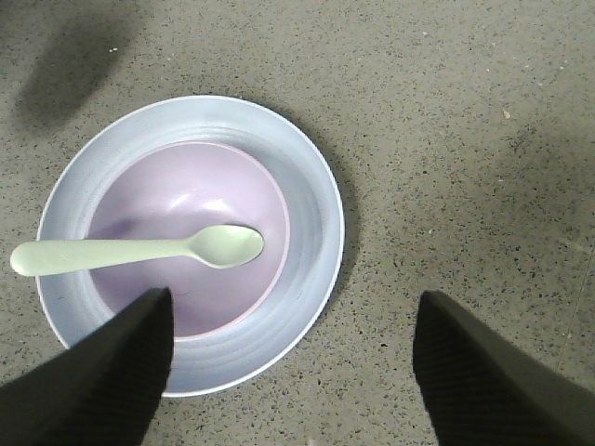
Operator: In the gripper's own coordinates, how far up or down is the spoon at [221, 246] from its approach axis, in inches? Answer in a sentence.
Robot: The TCP, moving up or down in gripper coordinates to center on the spoon at [221, 246], needs to go 3.0 inches down.
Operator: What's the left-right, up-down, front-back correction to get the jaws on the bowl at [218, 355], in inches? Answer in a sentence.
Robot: To touch the bowl at [218, 355], the robot must shift its gripper 2.1 inches to the left, 5.5 inches down and 6.3 inches forward.
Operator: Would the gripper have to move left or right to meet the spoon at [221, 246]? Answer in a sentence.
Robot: The spoon at [221, 246] is positioned to the gripper's left.
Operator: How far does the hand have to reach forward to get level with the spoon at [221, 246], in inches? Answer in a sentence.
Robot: Ignoring sideways offset, the spoon at [221, 246] is ahead of the fingertips along the approach axis by 7.9 inches.
